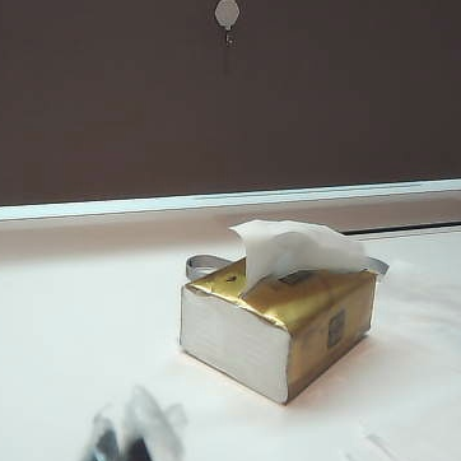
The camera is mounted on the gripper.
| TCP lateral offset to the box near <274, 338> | Right: 7.3 centimetres. |
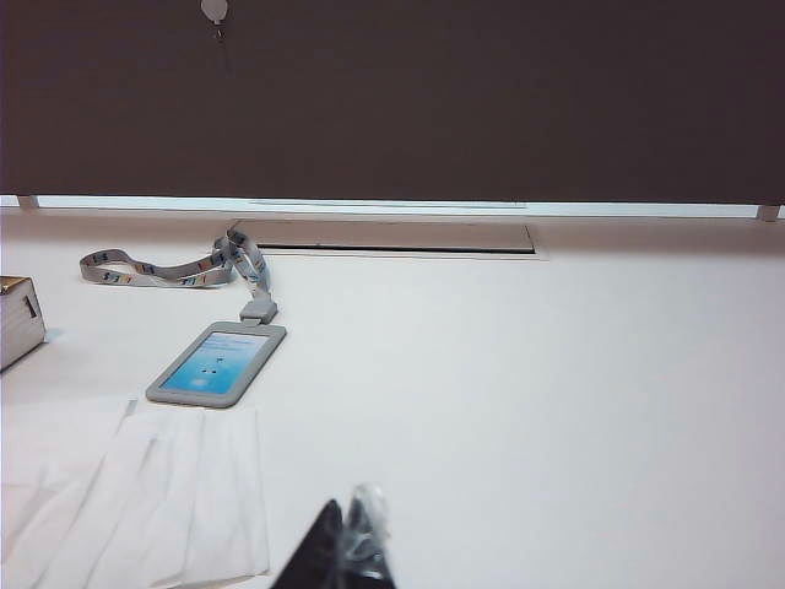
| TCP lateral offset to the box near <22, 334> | Left: 29.3 centimetres. |
